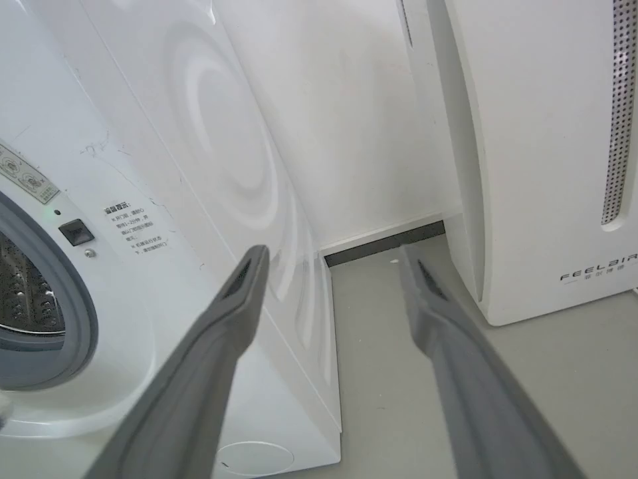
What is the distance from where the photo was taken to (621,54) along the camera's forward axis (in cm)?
32.9

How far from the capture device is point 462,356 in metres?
0.073

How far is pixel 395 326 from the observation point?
0.692 m

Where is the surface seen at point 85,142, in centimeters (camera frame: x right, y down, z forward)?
(-16.5, -6.9, 23.1)

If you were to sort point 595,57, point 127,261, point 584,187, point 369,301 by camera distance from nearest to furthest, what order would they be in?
point 127,261
point 595,57
point 584,187
point 369,301

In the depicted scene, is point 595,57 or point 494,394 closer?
point 494,394

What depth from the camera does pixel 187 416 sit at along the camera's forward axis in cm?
6.1

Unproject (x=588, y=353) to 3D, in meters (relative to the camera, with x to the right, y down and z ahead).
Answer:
(0.431, 0.182, 0.500)

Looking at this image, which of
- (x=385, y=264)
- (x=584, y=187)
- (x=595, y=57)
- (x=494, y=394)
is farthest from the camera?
(x=385, y=264)

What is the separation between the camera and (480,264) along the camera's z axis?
55.0 centimetres

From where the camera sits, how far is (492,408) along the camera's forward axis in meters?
0.062

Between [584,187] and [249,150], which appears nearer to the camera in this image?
[584,187]

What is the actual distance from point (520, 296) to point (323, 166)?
1.604 ft

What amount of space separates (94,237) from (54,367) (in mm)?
219

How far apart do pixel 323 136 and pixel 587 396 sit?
0.666 metres

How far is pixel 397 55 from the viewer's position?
0.650m

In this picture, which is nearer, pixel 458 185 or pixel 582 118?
pixel 582 118

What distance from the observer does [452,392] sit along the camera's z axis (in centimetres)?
7.1

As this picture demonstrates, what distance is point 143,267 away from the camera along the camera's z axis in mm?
288

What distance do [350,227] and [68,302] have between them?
25.36 inches

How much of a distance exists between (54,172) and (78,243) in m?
0.080

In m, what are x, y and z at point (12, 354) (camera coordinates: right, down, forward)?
(-0.428, 0.161, 0.449)

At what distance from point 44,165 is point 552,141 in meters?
0.508
